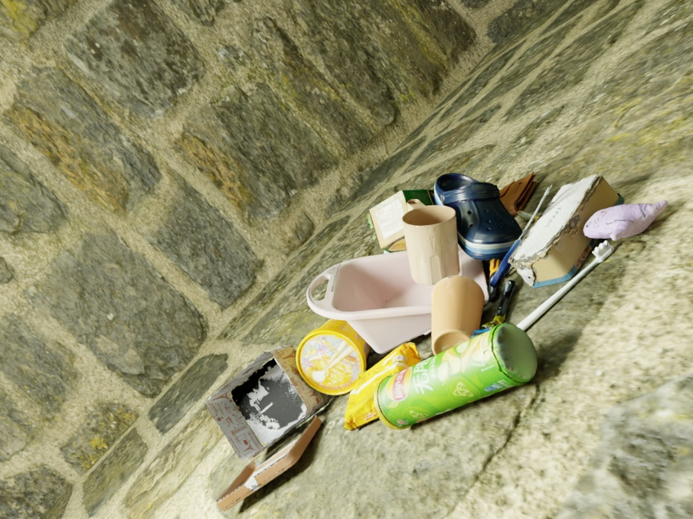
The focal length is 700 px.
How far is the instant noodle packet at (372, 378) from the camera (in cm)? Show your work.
Edge pixels: (409, 342), (345, 429)
Physical span across the line of sight ≈ 15.8 cm
Span in the image = √((409 - 345)² + (429 - 342)²) = 108 px
Depth = focal length · physical span / span in the image = 700 · 15.8 / 108 = 102.4 cm
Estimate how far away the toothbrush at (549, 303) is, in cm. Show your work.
Edge pixels: (522, 330), (611, 243)
Physical span across the line of sight ≈ 15.5 cm
Span in the image = √((611 - 522)² + (330 - 243)²) = 124 px
Depth = focal length · physical span / span in the image = 700 · 15.5 / 124 = 87.5 cm
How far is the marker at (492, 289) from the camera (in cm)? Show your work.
Edge pixels: (494, 258), (492, 301)
Physical span across the line of sight ≈ 6.5 cm
Span in the image = √((494 - 492)² + (301 - 258)²) = 43 px
Depth = focal length · physical span / span in the image = 700 · 6.5 / 43 = 105.8 cm
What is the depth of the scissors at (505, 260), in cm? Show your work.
Edge pixels: (551, 187), (489, 285)
Physical span across the line of sight ≈ 16.8 cm
Span in the image = √((551 - 489)² + (285 - 187)²) = 116 px
Depth = focal length · physical span / span in the image = 700 · 16.8 / 116 = 101.4 cm
